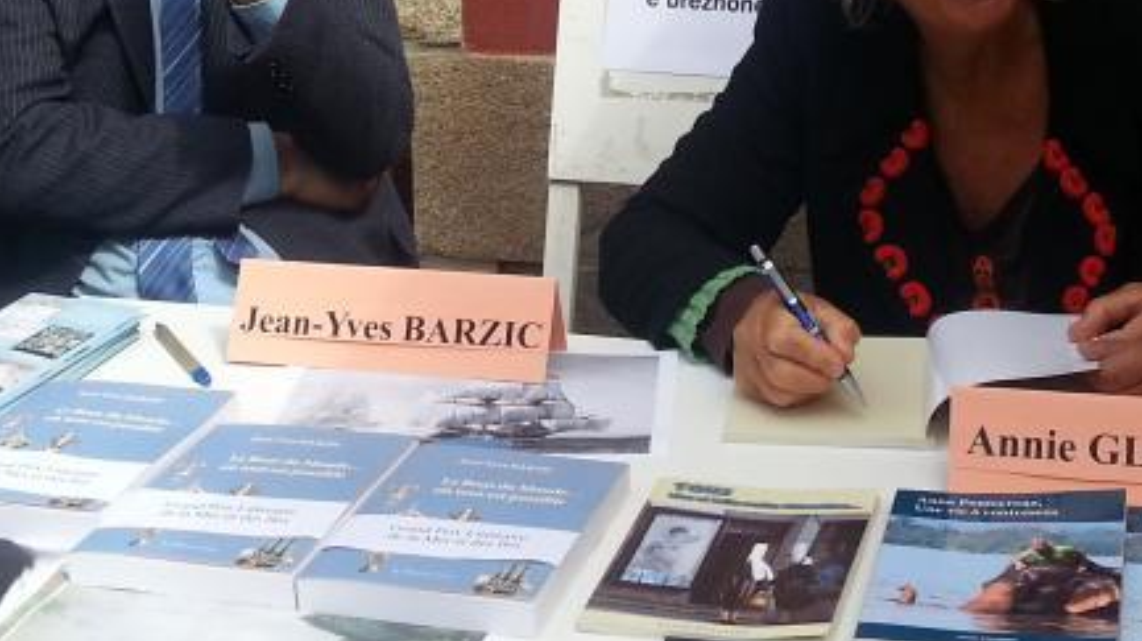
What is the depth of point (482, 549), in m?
1.611
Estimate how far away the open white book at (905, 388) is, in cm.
192.5
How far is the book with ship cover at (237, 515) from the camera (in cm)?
166.0
